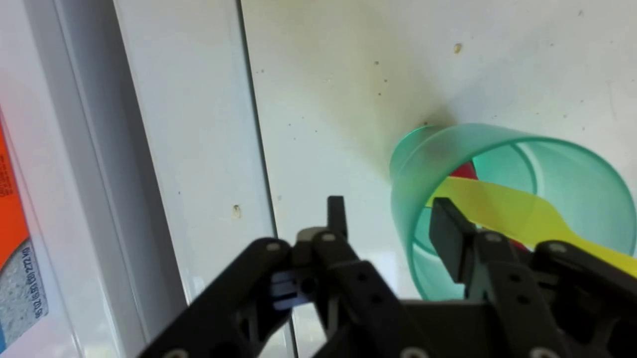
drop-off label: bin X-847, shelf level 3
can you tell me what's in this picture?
a black robot gripper is reaching over a see-through teal cup lying on a speckled white surface, with something yellow and something red inside it and an orange item off to the left.
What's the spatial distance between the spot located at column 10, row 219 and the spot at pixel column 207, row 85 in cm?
18.6 cm.
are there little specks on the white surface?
yes, there are a few small brownish specks on it.
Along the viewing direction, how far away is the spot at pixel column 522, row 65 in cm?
25.7 cm.
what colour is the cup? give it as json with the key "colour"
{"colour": "teal"}
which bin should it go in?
bin X-847
